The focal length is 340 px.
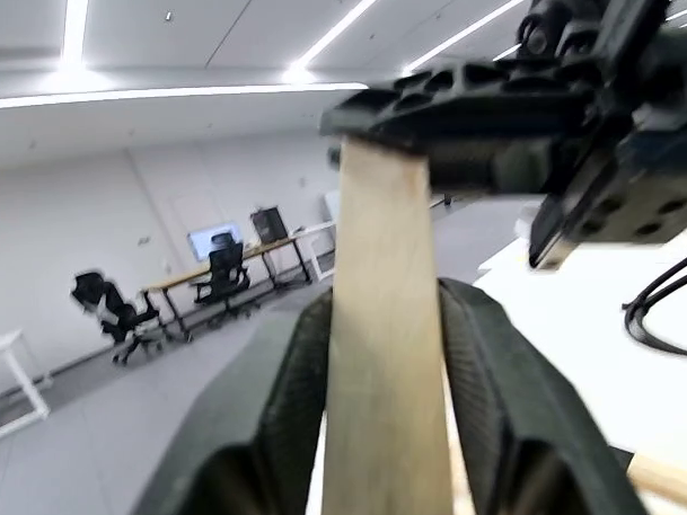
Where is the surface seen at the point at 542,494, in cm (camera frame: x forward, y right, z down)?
(4.6, 2.9, 3.5)

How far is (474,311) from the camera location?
0.232 ft

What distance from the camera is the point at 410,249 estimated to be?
9.4 centimetres

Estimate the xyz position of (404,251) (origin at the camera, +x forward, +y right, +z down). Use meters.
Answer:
(0.094, 0.017, -0.002)

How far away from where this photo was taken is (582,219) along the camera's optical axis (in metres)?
0.11

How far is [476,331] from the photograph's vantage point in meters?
0.07

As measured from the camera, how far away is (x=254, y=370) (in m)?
0.06

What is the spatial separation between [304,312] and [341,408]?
0.077ft

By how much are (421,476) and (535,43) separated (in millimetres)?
187

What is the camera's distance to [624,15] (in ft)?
0.35

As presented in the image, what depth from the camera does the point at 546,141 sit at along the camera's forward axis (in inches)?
4.32

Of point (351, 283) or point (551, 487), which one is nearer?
point (551, 487)

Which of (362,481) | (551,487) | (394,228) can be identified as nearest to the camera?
(551,487)

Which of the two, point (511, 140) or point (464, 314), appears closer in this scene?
point (464, 314)

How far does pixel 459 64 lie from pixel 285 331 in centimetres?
10.7

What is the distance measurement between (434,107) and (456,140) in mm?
12

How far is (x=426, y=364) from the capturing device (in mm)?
78

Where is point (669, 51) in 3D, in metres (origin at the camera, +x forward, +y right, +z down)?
(0.100, 0.101, -0.064)

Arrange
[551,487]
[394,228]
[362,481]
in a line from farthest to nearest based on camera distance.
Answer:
[394,228]
[362,481]
[551,487]

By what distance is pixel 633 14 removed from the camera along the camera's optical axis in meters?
0.10

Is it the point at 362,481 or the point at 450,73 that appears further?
the point at 450,73

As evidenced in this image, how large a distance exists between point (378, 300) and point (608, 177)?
80 millimetres

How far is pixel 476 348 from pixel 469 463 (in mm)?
24
